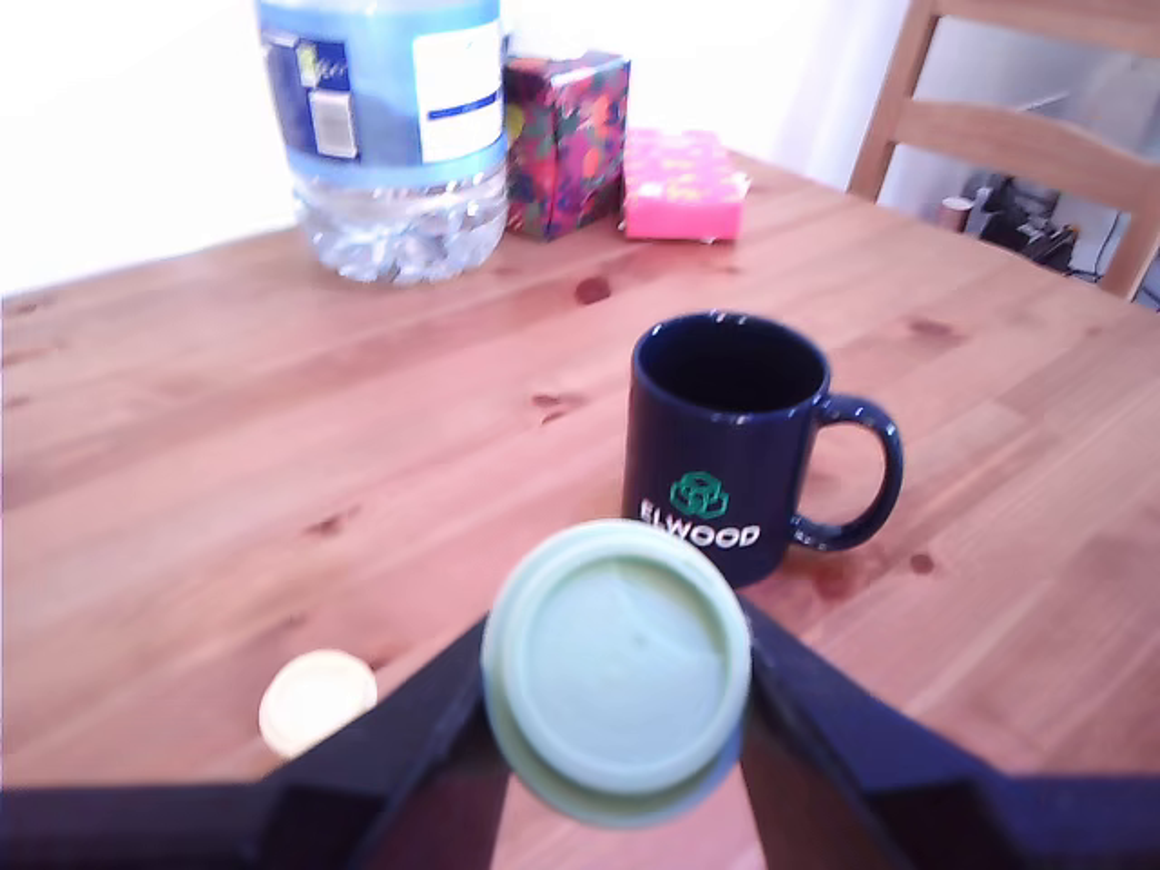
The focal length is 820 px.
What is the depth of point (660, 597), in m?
0.104
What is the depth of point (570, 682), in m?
0.098
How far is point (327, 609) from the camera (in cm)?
35.4
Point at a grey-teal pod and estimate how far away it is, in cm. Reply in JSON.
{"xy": [617, 673], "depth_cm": 9.9}
